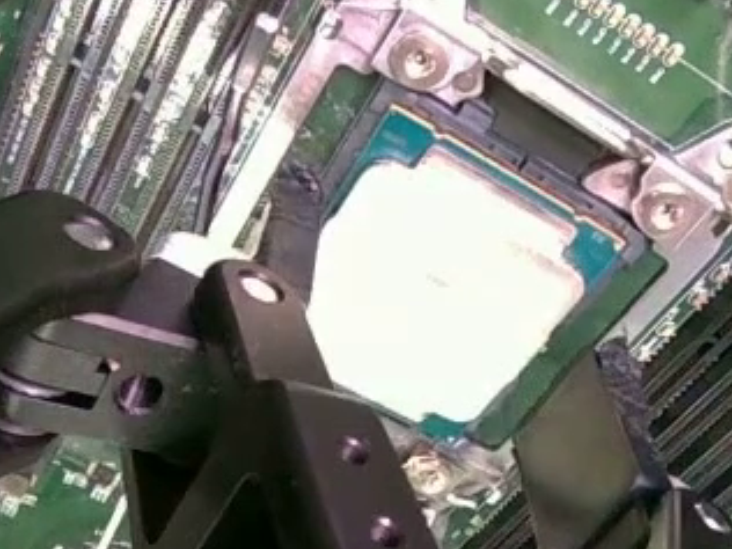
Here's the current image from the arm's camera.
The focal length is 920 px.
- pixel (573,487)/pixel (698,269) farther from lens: pixel (698,269)
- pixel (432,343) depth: 16.2 centimeters
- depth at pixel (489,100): 14.6 centimeters
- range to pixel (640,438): 12.9 centimeters
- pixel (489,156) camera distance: 14.7 centimeters
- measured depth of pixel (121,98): 14.8 centimeters
